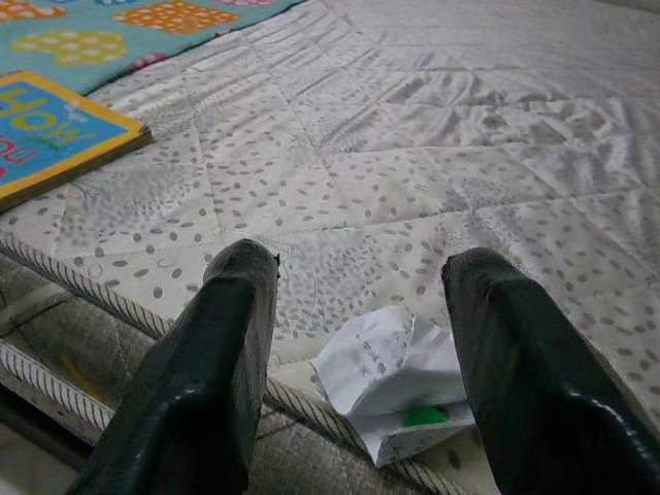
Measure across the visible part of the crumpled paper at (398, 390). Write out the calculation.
Real size ≈ 7.6 cm
Edges: (364, 314), (425, 449)
Size in pixels = √((425 - 364)² + (449 - 314)²) = 148 px
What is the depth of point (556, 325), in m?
0.065
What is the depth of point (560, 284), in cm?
28.7
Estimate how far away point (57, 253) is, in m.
0.262
